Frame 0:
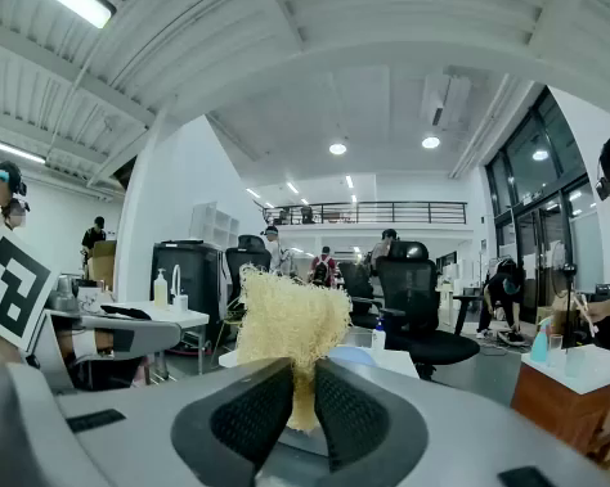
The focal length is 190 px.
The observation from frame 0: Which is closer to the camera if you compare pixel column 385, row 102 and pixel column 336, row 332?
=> pixel column 336, row 332
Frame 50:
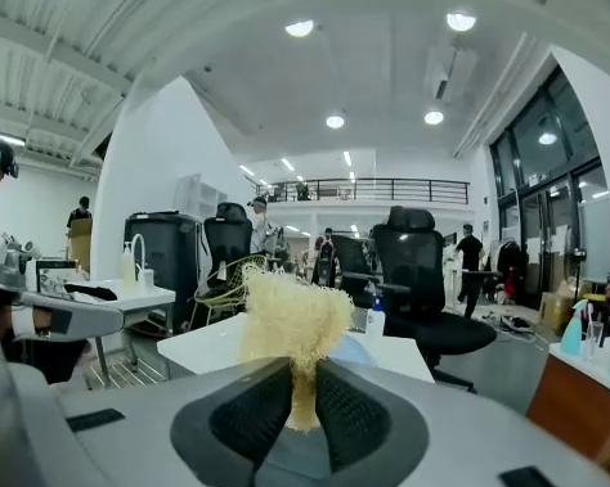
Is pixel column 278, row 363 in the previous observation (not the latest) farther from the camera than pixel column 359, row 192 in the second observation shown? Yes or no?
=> no
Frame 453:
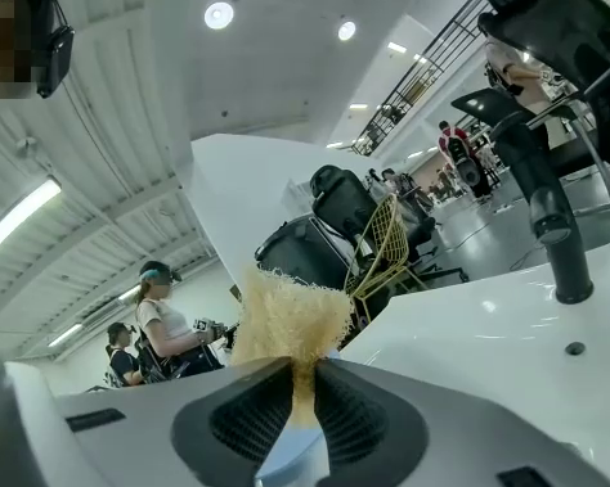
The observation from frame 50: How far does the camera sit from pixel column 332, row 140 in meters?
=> 6.15 m
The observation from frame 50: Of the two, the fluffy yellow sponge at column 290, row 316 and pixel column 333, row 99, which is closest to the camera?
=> the fluffy yellow sponge at column 290, row 316
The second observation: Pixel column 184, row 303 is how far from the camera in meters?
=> 1.45 m
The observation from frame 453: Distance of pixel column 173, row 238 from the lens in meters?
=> 3.53 m
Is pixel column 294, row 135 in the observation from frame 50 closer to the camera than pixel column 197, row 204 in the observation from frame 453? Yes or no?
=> no
